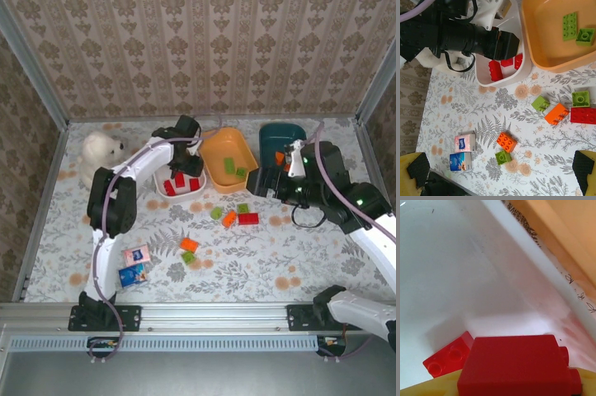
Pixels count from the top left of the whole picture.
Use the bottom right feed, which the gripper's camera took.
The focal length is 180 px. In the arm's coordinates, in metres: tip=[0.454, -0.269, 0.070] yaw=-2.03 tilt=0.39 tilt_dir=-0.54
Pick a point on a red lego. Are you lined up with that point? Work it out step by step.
Red lego: at (516, 370)
Where the gripper would land: (521, 376)
Gap right in the image ≈ -0.004 m
Gap up in the image ≈ 0.014 m
Image right, in the arm's axes = (cos(yaw), sin(yaw)) = (cos(-2.03), sin(-2.03)) = (-0.443, -0.896)
Image up, in the arm's axes = (-sin(yaw), cos(yaw)) = (0.896, -0.443)
Move = gap right × image right + gap up × image up = -0.004 × (-0.443, -0.896) + 0.014 × (0.896, -0.443) = (0.014, -0.003) m
New position = tip + move = (0.454, -0.269) + (0.014, -0.003) = (0.468, -0.272) m
Length of the move = √(0.014² + (-0.003)²) = 0.014 m
Lined up (within 0.02 m)? 0.014 < 0.02, so yes
